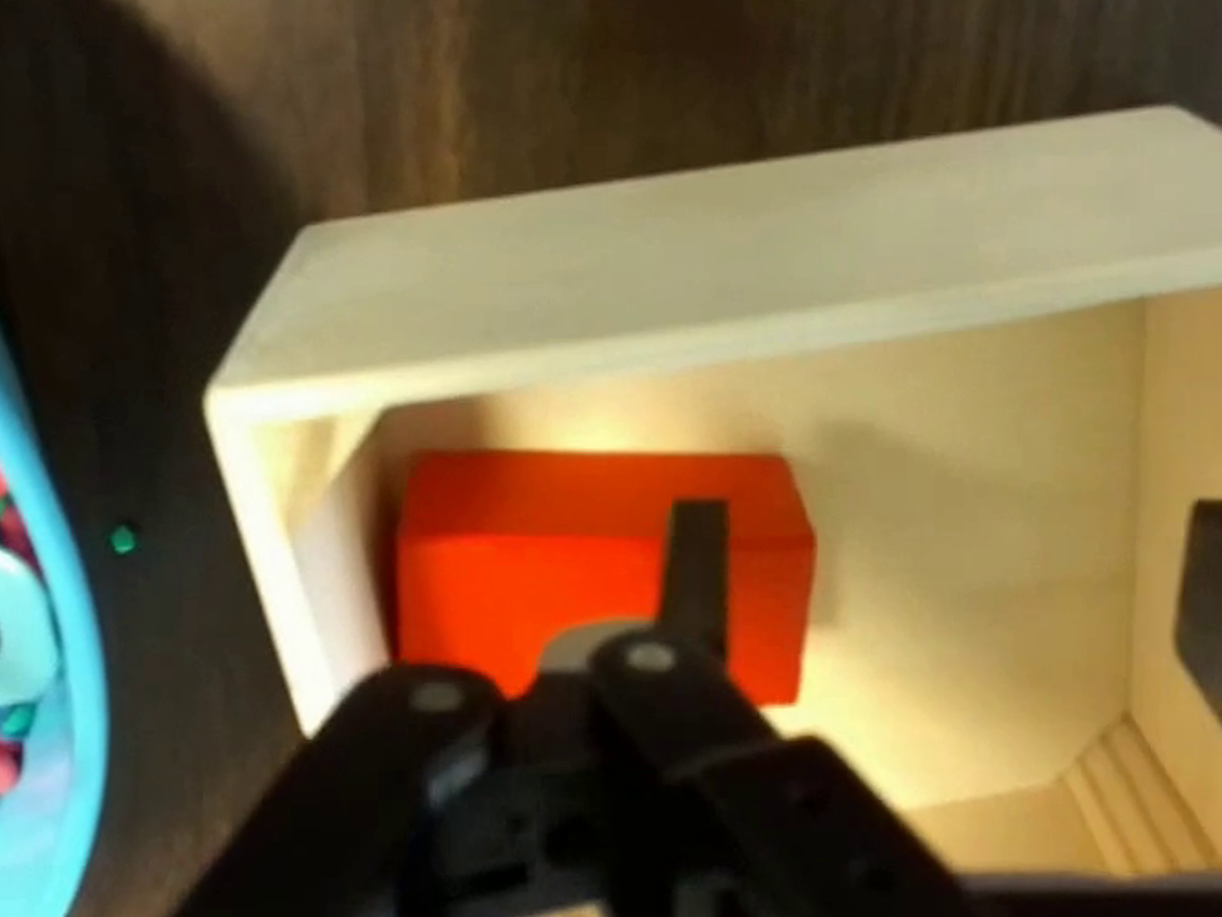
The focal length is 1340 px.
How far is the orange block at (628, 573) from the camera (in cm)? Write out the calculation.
Real size: about 5.9 cm
Edge pixels: (393, 563), (811, 581)
Apparent size = sqrt((811 - 393)^2 + (581 - 563)^2) = 418 px
Depth = focal length * real size / apparent size = 1340 * 5.9 / 418 = 18.9 cm
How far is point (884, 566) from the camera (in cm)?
22.3
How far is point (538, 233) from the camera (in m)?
0.17
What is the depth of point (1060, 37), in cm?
19.5
